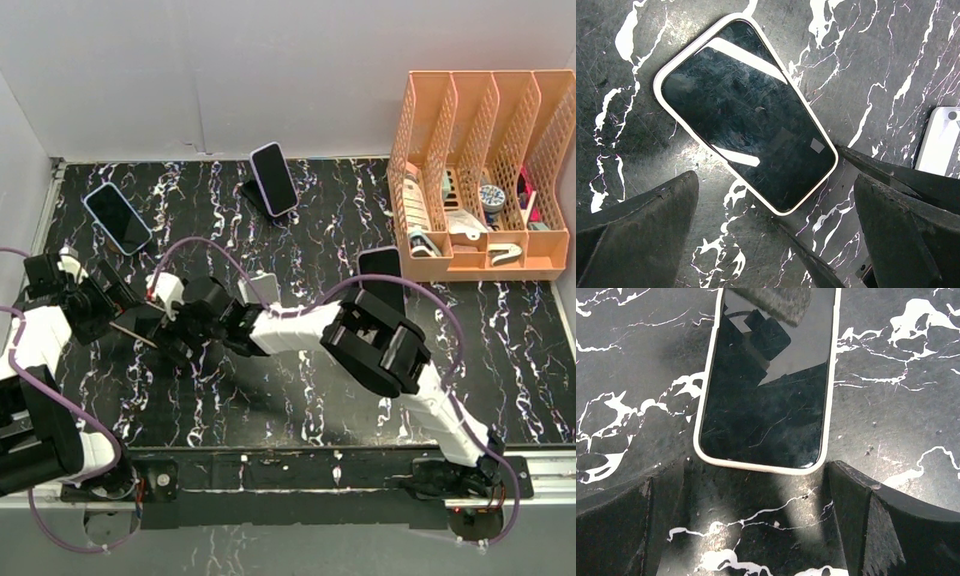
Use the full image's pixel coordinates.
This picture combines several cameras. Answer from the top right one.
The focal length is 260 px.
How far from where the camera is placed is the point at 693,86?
16.2 cm

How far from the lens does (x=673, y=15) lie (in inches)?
5.84

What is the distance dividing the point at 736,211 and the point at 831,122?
0.366 feet

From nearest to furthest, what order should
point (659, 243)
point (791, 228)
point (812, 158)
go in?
point (659, 243)
point (812, 158)
point (791, 228)

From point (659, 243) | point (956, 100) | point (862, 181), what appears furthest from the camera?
point (956, 100)

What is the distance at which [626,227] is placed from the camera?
3.19 inches

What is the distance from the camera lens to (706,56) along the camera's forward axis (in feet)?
0.524

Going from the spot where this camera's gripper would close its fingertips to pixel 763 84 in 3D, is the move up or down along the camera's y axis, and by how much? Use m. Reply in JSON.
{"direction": "up", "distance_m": 0.060}

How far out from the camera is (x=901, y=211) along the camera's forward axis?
90 mm

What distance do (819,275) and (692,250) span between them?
0.331 ft

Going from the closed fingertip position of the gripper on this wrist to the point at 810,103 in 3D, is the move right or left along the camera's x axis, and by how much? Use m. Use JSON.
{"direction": "right", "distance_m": 0.030}

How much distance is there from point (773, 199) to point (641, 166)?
0.341 feet

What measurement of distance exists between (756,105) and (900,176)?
0.123m

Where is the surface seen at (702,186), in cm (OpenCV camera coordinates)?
(-4.8, 3.1, 19.2)

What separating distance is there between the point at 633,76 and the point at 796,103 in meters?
0.109

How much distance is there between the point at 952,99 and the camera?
11.93 inches

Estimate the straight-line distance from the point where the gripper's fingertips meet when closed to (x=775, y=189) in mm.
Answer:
68

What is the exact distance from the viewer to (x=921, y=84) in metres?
0.267

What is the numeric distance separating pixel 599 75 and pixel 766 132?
107mm

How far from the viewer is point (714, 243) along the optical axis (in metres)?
0.214

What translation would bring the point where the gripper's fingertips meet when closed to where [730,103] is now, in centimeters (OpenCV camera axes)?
(-2.9, -4.6, 2.5)

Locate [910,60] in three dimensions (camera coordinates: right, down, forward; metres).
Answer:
(0.140, -0.082, 0.248)

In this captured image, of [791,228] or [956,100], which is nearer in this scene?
[791,228]

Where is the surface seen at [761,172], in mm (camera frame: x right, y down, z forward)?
(-5, 22, 204)

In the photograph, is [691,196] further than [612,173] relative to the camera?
No

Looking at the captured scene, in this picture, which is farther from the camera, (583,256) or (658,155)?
(658,155)

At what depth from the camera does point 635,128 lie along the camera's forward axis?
159 mm
